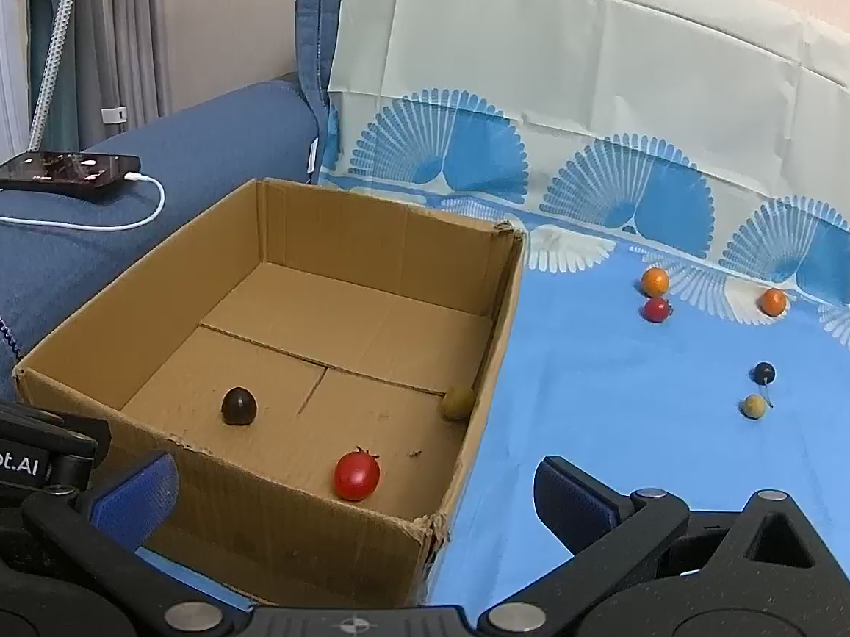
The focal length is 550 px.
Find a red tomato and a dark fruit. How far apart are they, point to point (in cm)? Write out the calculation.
Red tomato: at (355, 477), depth: about 35.4 cm
Dark fruit: at (236, 405), depth: about 40.8 cm
Offset across the image: about 9.8 cm
Depth offset = 40.8 - 35.4 = 5.4 cm
Distance = sqrt(offset across the image^2 + depth offset^2) = sqrt(9.8^2 + 5.4^2) = 11.2 cm
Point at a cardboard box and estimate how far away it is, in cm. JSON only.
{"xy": [347, 308], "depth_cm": 54.9}
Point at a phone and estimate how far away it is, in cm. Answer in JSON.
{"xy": [86, 175], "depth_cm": 45.4}
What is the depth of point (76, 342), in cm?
35.7
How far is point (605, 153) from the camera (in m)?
0.703
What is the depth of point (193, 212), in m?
0.539
